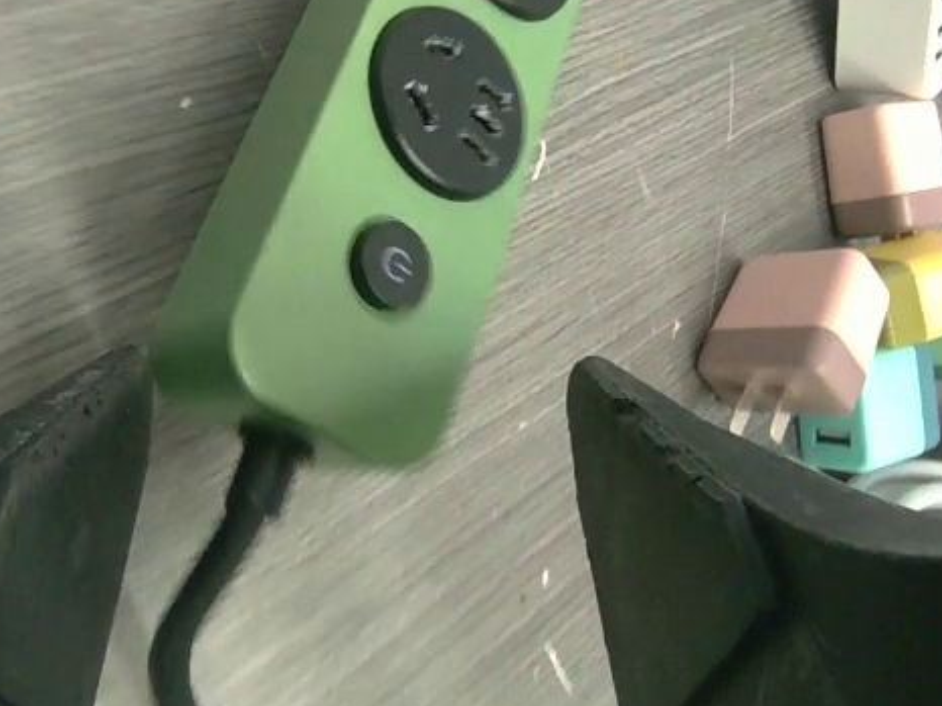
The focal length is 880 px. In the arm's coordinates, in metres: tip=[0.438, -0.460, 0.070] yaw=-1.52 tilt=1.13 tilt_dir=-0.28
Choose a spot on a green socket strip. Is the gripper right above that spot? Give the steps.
Green socket strip: at (326, 302)
Going straight down, the gripper lands at: (357, 373)
Offset right in the picture ≈ -0.010 m
Offset up in the picture ≈ 0.011 m
Picture right, in the arm's axes = (cos(yaw), sin(yaw)) = (cos(-1.52), sin(-1.52)) = (0.051, -0.999)
Picture up, in the arm's axes = (-sin(yaw), cos(yaw)) = (0.999, 0.051)
Move = offset right × picture right + offset up × picture up = -0.010 × (0.051, -0.999) + 0.011 × (0.999, 0.051) = (0.010, 0.011) m
Target = tip + move = (0.438, -0.460) + (0.010, 0.011) = (0.448, -0.449) m
Distance to move = √(0.010² + 0.011²) = 0.015 m
Lined up (within 0.02 m)? 0.015 < 0.02, so yes
